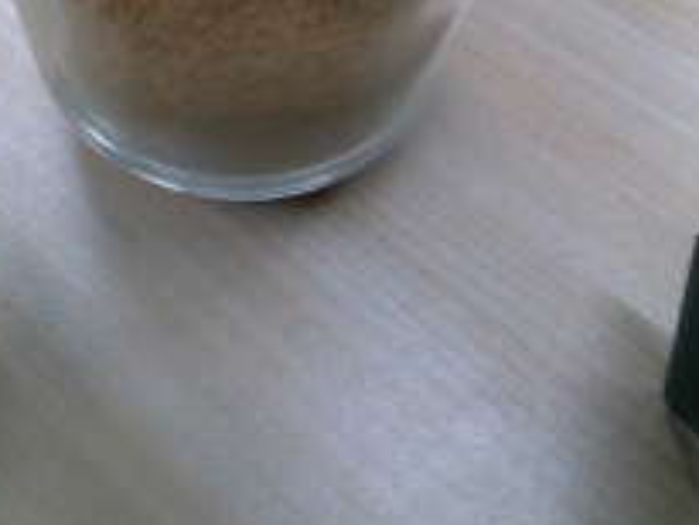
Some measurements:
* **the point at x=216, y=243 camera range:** 0.142 m
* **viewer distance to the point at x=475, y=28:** 0.173 m
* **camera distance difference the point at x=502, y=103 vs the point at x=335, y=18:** 0.062 m
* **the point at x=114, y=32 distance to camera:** 0.104 m
